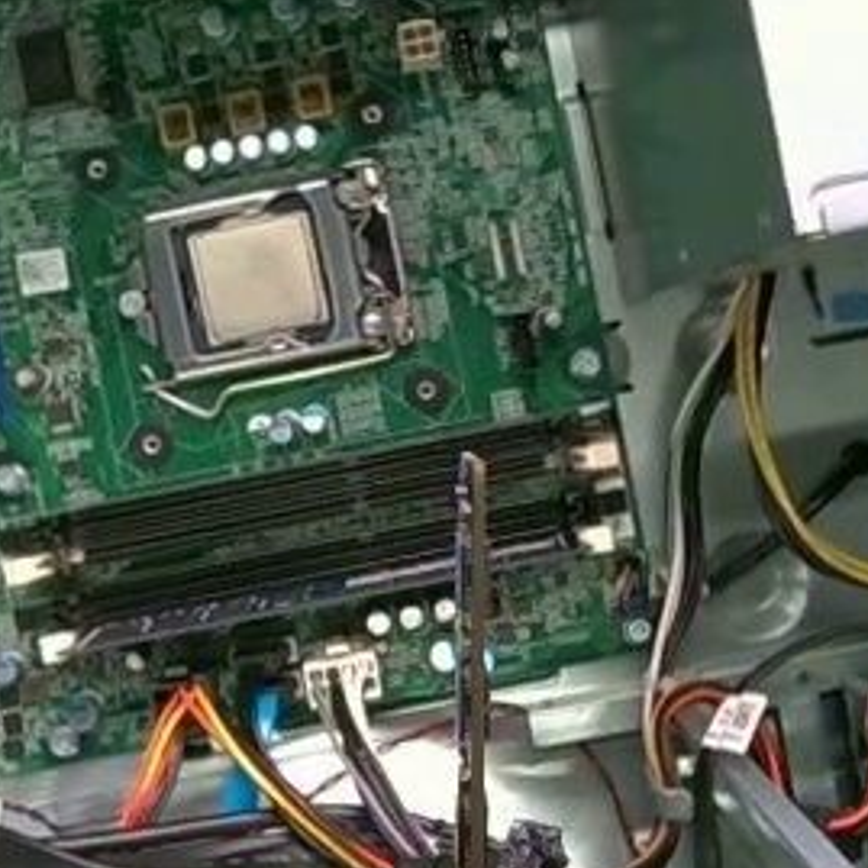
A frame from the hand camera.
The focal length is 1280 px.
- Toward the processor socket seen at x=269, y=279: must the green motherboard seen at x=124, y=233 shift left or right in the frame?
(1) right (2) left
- 1
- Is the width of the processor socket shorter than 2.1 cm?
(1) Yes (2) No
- 2
